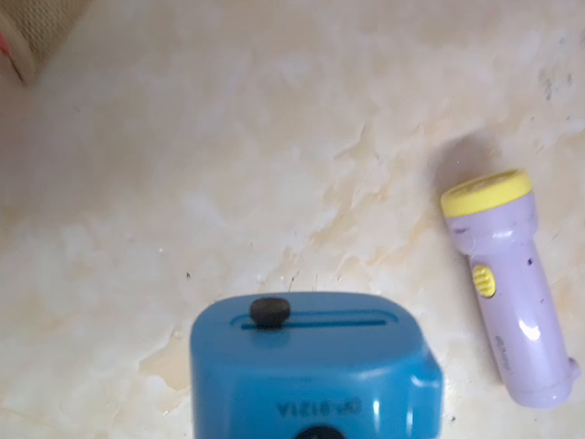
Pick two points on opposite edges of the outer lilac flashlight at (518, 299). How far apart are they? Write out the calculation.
Real size ≈ 12.3 cm
Endpoints: (481, 178), (551, 406)
Size in pixels = √((551 - 481)² + (406 - 178)²) = 239 px
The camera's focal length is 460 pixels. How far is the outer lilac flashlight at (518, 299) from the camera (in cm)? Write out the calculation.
Distance = focal length × real size / size in pixels = 460 × 12.3 / 239 = 23.7 cm
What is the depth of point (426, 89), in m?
0.27
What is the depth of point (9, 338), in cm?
23.3
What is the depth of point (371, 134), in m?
0.27
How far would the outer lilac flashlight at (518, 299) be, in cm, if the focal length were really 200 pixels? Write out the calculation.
Distance = focal length × real size / size in pixels = 200 × 12.3 / 239 = 10.3 cm
